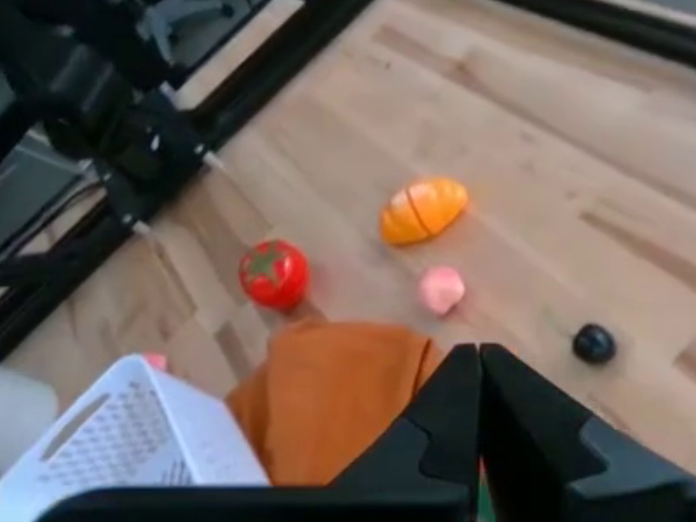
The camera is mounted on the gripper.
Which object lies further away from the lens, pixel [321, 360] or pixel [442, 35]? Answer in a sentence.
Of pixel [321, 360] and pixel [442, 35], the more distant from the viewpoint is pixel [442, 35].
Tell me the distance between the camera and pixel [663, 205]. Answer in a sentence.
The camera depth at pixel [663, 205] is 34.2 cm.
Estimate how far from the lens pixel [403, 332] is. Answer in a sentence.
The distance from the camera to pixel [403, 332] is 38.3 cm.
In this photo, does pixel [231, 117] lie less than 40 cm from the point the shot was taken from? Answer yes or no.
no
